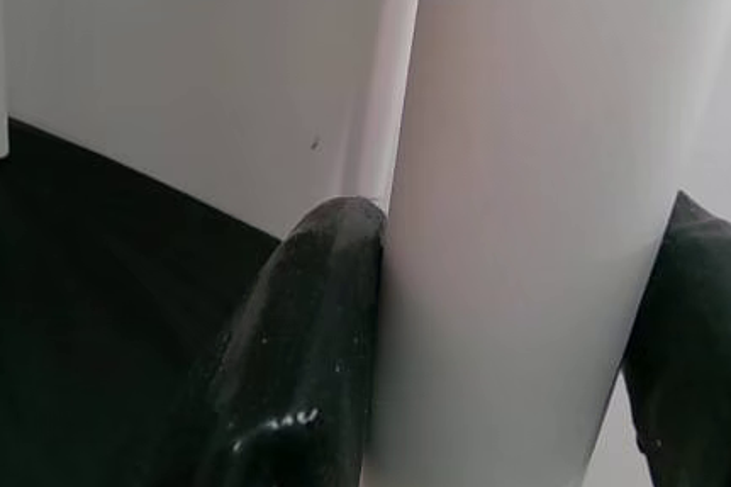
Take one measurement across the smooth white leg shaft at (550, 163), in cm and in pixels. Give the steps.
Real span ≈ 3.0 cm
Edges: (400, 141), (677, 182)
Apparent span = √((677 − 400)² + (182 − 141)²) = 280 px
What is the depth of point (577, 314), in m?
0.07
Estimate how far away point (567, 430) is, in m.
0.08
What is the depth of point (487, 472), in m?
0.08
